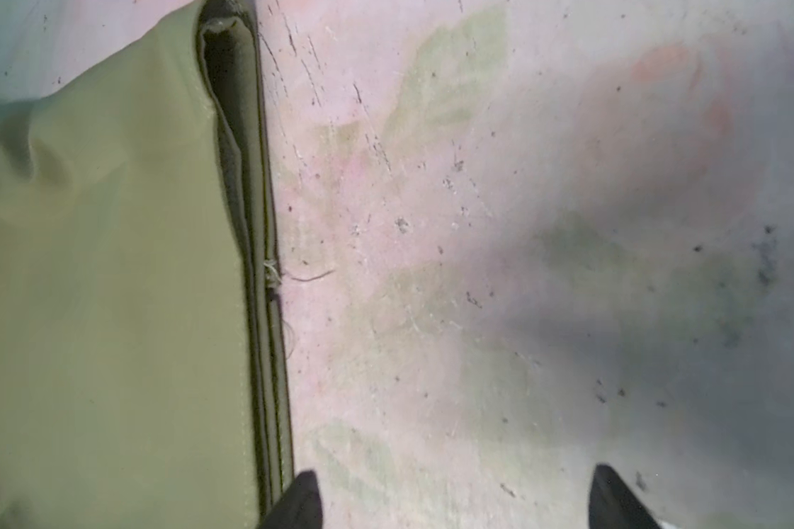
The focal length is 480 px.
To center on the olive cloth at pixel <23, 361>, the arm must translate left.
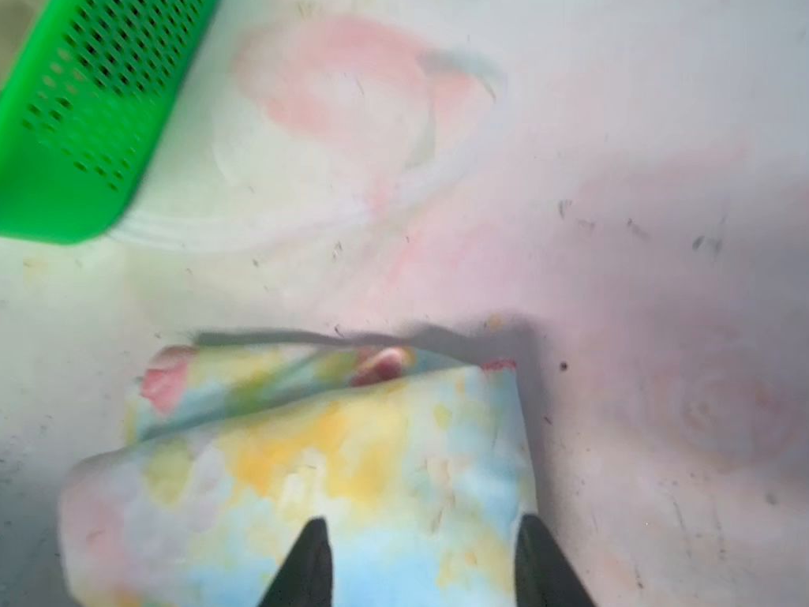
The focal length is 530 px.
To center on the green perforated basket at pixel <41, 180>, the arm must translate left.
